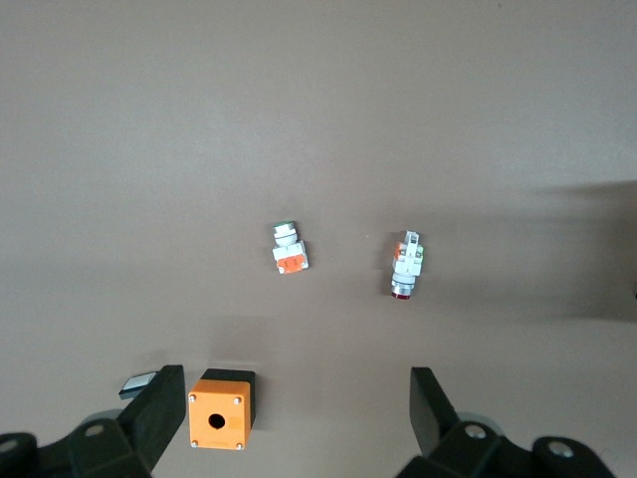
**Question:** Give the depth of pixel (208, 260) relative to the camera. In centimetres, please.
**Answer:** 51.6

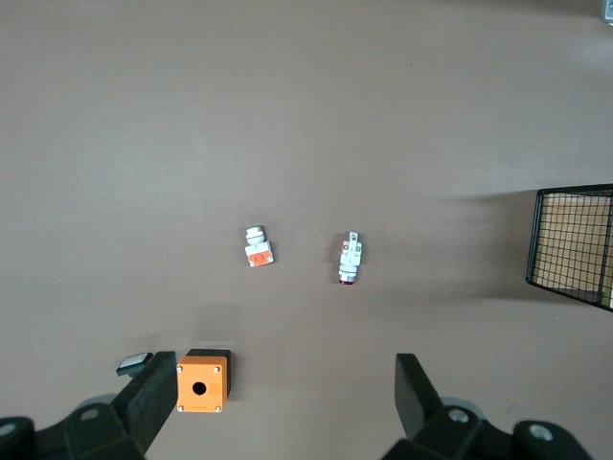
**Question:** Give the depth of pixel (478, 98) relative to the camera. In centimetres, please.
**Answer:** 59.6

